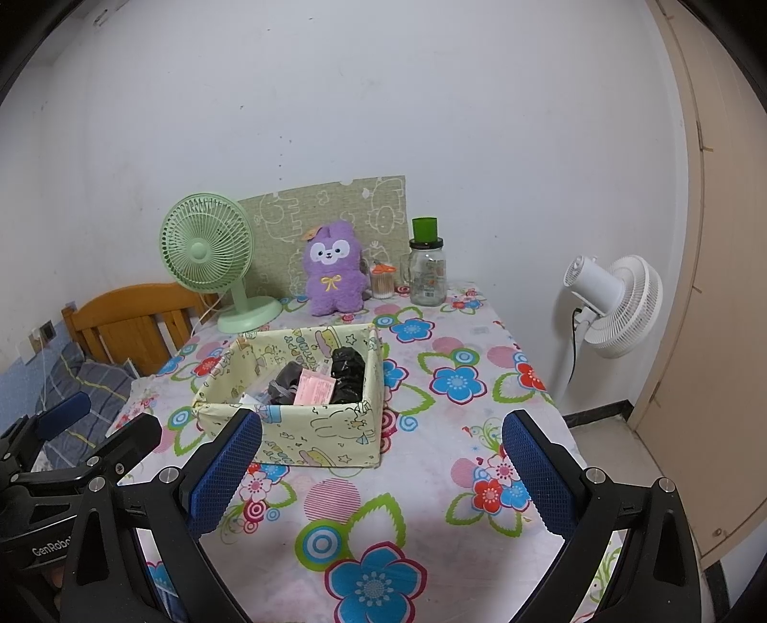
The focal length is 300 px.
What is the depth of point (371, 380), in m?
0.284
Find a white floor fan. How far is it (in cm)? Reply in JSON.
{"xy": [609, 307], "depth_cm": 57.7}
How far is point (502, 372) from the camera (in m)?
0.414
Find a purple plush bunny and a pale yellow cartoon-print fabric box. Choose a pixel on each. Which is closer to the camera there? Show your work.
Purple plush bunny: pixel (333, 269), depth ≈ 62.7 cm
Pale yellow cartoon-print fabric box: pixel (317, 441), depth ≈ 27.0 cm
Comparison: 27.0 < 62.7
Answer: pale yellow cartoon-print fabric box
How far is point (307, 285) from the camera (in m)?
0.645
